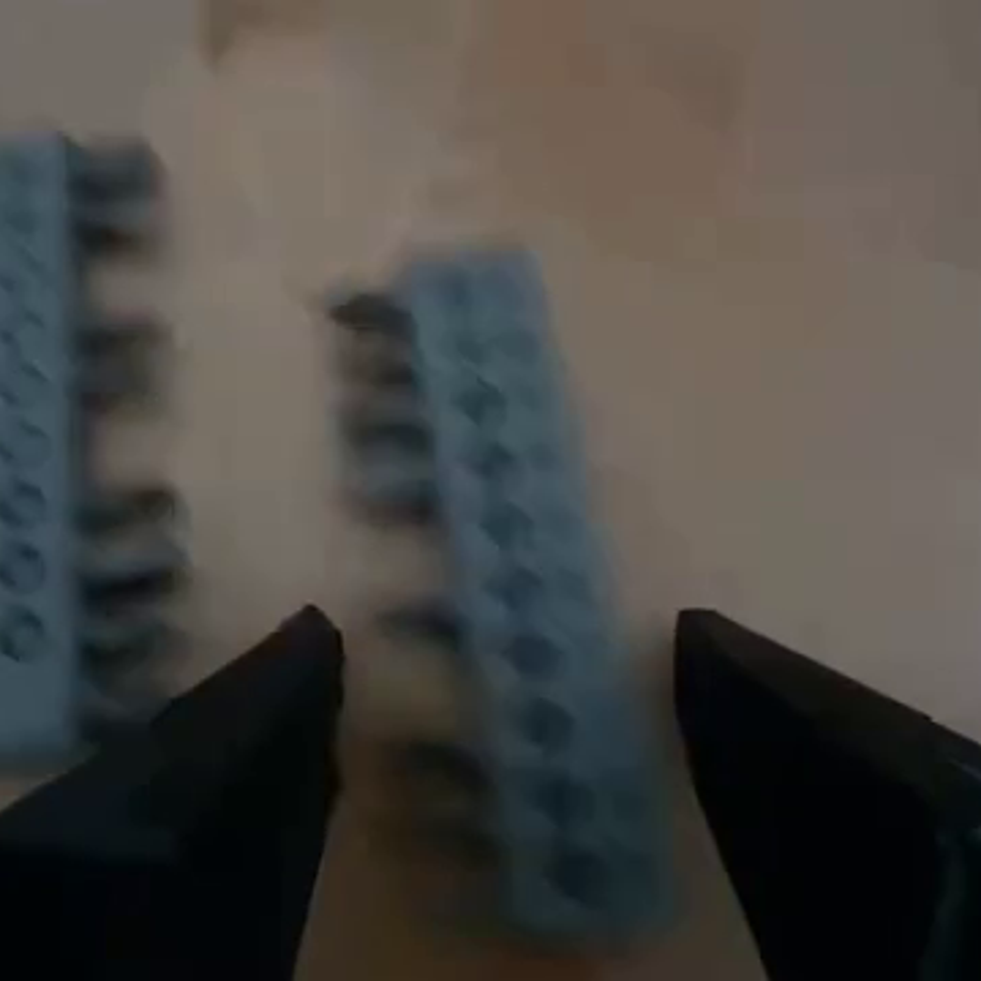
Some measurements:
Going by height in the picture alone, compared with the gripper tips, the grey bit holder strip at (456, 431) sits higher.
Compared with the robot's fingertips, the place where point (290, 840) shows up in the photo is lower.
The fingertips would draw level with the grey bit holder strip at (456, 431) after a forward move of 9 millimeters.
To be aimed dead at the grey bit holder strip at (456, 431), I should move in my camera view up.
